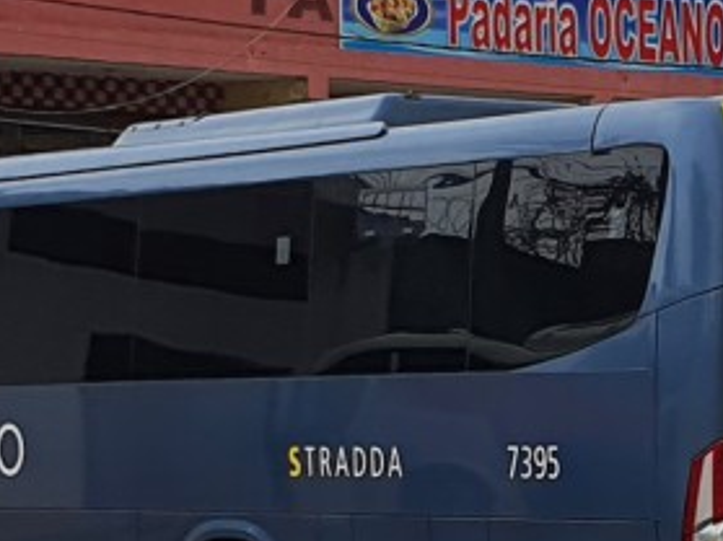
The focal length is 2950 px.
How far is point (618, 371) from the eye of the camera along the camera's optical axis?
1361cm

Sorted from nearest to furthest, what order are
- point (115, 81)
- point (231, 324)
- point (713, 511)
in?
point (713, 511) → point (231, 324) → point (115, 81)

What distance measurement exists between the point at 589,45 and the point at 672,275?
1683 centimetres

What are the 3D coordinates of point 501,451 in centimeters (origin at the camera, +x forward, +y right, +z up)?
(1415, 67, -87)

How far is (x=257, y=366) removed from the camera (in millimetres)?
15543

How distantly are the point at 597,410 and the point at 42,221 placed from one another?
4490 mm

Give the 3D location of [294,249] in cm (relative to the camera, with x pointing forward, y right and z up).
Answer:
(1542, -35, 11)

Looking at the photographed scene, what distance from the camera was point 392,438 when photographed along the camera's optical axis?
14.7 m

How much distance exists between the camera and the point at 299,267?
15357mm

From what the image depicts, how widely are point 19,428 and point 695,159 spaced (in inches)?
203

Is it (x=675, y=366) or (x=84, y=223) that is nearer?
(x=675, y=366)

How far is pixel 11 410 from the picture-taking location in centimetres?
1707

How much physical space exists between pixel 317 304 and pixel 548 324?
1.68 m

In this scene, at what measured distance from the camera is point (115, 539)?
16338mm

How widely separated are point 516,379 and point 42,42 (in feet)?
41.3

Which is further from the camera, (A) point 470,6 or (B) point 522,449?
(A) point 470,6

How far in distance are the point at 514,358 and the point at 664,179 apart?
119 centimetres

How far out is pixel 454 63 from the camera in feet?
94.9

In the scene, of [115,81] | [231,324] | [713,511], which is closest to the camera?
[713,511]

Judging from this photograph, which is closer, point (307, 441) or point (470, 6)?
point (307, 441)

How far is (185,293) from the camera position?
1597 cm

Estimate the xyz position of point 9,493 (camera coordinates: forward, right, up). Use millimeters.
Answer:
(17047, -2042, -1291)

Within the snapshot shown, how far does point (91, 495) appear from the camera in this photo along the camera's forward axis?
16494 mm
